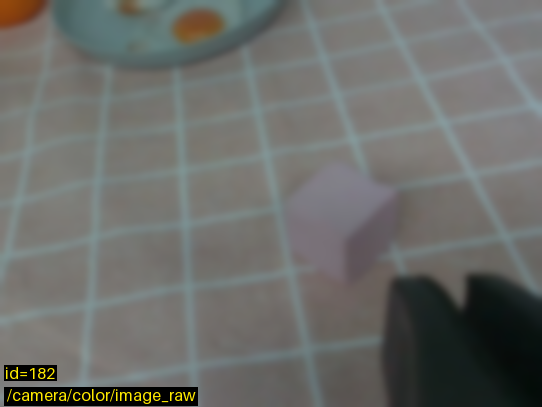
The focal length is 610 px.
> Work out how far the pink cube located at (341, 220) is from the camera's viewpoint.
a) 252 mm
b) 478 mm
a
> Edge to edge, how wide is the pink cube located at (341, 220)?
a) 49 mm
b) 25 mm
a
